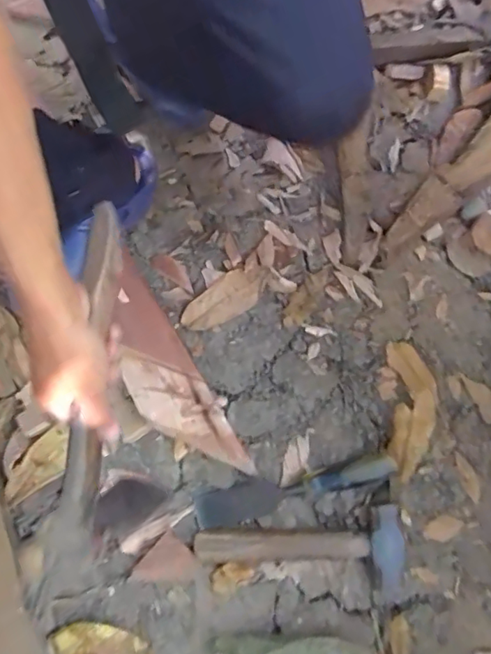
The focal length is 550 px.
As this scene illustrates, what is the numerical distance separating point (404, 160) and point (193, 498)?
1.799ft

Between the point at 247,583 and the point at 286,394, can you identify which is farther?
the point at 286,394

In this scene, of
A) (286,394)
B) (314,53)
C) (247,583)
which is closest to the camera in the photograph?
(314,53)

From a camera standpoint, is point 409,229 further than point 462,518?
Yes

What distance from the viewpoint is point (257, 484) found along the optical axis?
2.160 ft

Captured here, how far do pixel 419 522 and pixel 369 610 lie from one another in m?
0.12

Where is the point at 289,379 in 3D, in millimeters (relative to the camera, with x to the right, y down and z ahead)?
(57, 68, 705)

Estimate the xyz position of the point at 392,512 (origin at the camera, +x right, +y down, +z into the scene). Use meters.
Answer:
(0.165, 0.210, 0.621)

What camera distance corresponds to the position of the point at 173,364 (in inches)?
26.26

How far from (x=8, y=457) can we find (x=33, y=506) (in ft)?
0.24

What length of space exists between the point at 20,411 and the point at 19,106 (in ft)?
1.45

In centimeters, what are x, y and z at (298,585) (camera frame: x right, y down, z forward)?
(6.1, 29.9, 63.5)

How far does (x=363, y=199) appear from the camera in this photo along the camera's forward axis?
751 mm

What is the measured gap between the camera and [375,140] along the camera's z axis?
80.1 centimetres

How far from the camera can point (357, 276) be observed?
737 mm

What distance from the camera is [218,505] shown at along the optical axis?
0.65 meters

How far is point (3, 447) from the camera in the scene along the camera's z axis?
66.3 centimetres

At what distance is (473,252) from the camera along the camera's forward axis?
0.75 metres

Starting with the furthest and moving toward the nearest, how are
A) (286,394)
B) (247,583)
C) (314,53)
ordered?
1. (286,394)
2. (247,583)
3. (314,53)

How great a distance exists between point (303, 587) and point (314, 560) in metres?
0.04

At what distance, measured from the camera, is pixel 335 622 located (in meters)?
0.62

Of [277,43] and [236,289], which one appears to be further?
[236,289]

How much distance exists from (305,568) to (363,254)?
0.40 metres
